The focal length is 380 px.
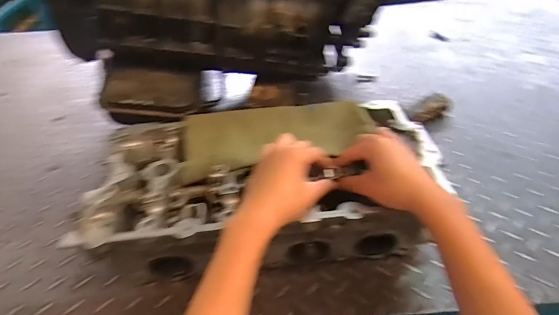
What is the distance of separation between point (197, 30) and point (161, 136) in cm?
28.4

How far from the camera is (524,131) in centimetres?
73.8

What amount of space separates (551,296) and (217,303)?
0.423 meters

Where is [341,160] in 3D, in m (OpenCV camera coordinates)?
(0.075, 0.003, 0.456)

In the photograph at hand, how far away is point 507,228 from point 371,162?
29.8 cm

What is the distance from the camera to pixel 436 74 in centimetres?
93.7

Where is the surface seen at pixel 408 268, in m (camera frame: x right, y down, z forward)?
(0.179, 0.154, 0.521)

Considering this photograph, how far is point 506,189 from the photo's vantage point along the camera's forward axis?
61.6cm

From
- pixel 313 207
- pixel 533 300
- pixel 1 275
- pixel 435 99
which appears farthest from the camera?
pixel 435 99

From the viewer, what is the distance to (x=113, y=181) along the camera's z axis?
1.629 ft

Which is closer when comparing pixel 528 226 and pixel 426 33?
pixel 528 226

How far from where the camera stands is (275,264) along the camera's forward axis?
1.679 ft

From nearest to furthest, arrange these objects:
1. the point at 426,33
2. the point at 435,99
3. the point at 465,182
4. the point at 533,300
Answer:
1. the point at 533,300
2. the point at 465,182
3. the point at 435,99
4. the point at 426,33

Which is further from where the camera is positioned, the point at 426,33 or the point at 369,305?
the point at 426,33

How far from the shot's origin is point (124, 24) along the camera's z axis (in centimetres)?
73.4

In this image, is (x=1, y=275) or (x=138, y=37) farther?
(x=138, y=37)

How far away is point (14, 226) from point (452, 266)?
0.656 m

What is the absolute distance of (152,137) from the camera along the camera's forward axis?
580 millimetres

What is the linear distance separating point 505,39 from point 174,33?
869 millimetres

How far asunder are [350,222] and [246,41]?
491 millimetres

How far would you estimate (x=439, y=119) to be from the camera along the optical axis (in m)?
0.782

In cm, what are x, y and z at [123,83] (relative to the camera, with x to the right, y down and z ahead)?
(-33.3, -15.9, 80.4)

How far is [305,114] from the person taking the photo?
578mm
